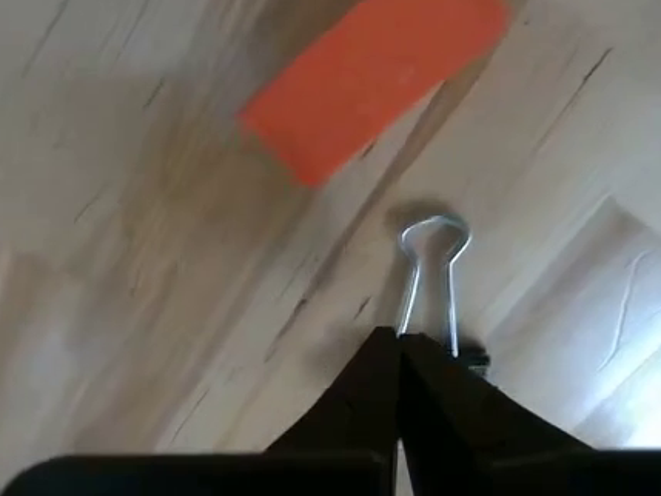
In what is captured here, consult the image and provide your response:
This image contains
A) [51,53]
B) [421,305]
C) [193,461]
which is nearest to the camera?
[193,461]

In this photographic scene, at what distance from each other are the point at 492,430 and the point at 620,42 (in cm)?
7.5

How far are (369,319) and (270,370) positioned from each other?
0.087 ft

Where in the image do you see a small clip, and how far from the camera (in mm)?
(433, 267), 109 mm

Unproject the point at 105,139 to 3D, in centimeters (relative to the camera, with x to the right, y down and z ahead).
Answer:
(-4.1, -2.0, 9.3)

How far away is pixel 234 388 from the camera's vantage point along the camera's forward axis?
0.120 m

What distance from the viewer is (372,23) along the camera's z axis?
0.085 metres

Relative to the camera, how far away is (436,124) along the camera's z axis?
95 millimetres

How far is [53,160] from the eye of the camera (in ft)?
0.310

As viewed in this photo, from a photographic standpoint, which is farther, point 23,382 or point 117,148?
point 23,382

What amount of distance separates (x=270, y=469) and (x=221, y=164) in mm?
71

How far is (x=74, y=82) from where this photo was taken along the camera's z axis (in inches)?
3.50

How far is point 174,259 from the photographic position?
105 millimetres

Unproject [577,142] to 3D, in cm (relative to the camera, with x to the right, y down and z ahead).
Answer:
(4.9, -2.1, 9.8)

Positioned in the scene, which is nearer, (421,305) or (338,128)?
(338,128)

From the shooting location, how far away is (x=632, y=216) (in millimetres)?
106

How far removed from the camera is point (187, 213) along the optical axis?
100 mm

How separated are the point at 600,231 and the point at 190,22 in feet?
0.302
